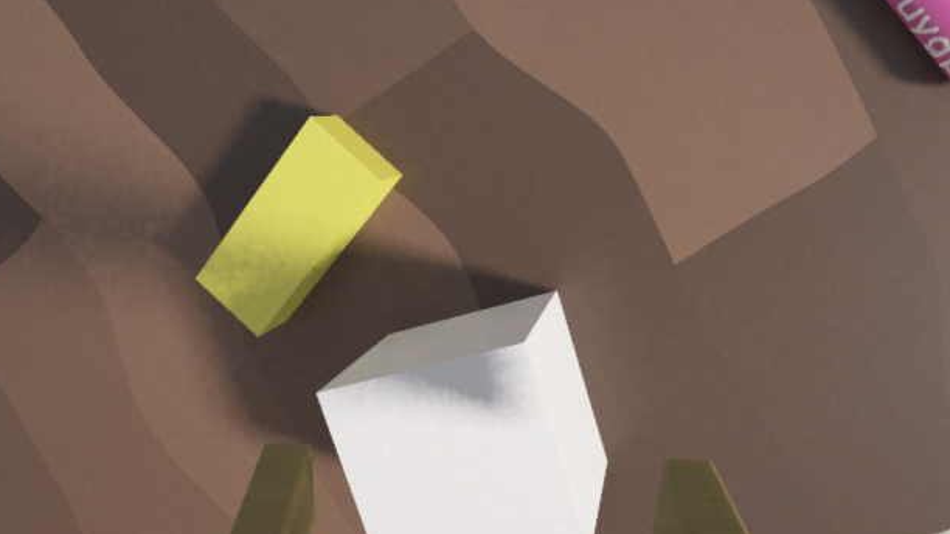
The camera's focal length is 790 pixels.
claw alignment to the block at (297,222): Left: 5 centimeters / up: 2 centimeters.
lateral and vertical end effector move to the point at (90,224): Left: 13 centimeters / up: 1 centimeter.
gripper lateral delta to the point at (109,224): Left: 12 centimeters.
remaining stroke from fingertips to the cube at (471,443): 4 centimeters.
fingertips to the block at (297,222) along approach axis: 10 centimeters.
